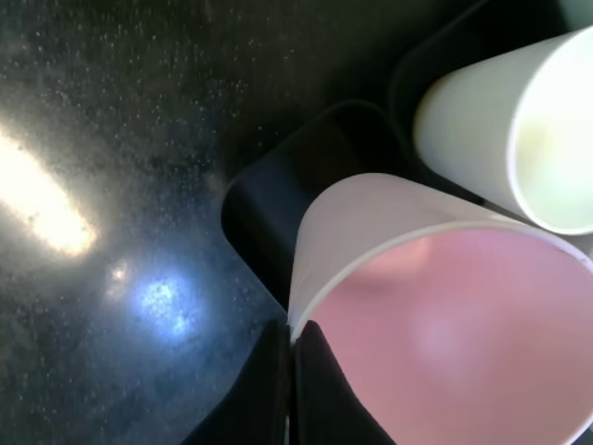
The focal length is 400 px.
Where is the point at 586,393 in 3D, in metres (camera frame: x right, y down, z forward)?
(0.075, 0.044, 0.108)

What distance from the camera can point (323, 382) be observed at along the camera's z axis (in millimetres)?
72

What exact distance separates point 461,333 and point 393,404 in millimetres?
35

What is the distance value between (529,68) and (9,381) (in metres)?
0.276

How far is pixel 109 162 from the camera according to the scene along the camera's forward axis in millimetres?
188

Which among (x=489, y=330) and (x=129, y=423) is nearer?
(x=489, y=330)

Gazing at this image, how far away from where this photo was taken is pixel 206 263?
0.215 m

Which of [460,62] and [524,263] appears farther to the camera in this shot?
[460,62]

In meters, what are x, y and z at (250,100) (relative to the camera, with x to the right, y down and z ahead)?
(-0.024, -0.062, 0.201)

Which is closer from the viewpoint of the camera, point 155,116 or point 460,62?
point 155,116

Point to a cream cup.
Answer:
(536, 124)

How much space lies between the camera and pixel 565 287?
0.365 ft

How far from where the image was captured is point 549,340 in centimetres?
11.8

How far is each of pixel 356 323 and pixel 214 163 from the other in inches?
4.20

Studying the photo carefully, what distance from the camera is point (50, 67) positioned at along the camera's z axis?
6.74 inches

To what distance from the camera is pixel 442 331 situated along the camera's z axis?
14.6 centimetres

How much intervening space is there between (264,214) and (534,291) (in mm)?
131

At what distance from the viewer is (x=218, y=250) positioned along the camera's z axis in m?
0.215
